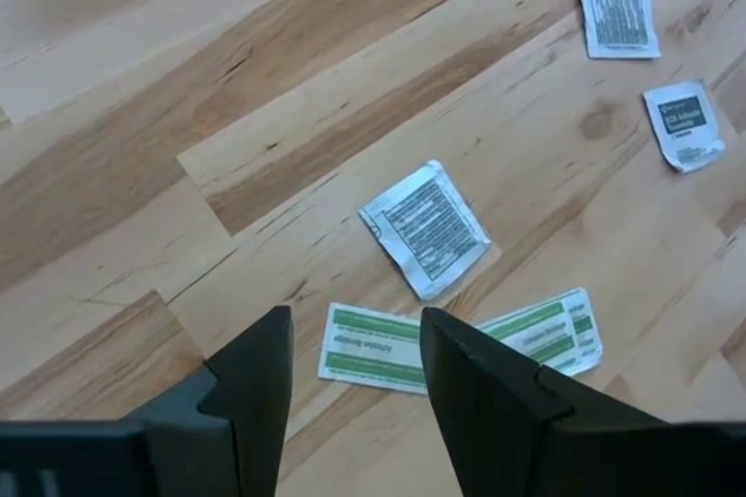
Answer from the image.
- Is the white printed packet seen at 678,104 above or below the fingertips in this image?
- The white printed packet seen at 678,104 appears above the fingertips in the image.
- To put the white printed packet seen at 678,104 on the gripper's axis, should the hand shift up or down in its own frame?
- In gripper coordinates, pointing straight at the white printed packet seen at 678,104 requires the gripper to move up.
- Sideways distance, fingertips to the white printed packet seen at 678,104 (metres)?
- 0.223 metres right to line up with the white printed packet seen at 678,104.
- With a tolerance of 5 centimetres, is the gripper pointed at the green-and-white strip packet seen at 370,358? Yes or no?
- No.
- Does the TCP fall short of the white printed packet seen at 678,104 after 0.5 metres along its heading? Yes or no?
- No.
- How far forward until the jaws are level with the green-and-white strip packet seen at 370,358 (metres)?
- 0.085 metres ahead.
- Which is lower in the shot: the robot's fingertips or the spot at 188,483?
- In the shot, the spot at 188,483 appears lower than the robot's fingertips.
